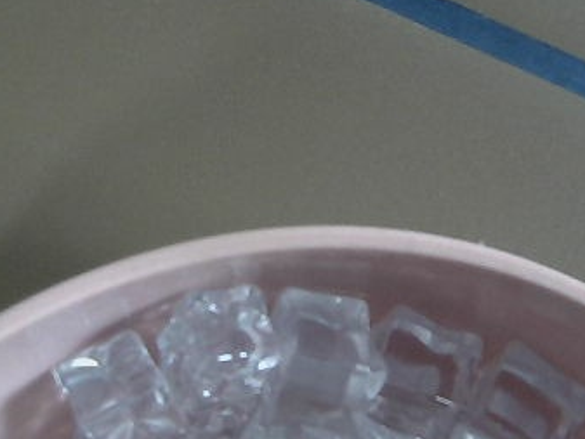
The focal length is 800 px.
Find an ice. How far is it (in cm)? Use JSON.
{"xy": [429, 358], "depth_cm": 18.3}
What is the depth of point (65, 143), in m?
0.219
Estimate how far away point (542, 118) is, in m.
0.236
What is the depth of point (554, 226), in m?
0.235
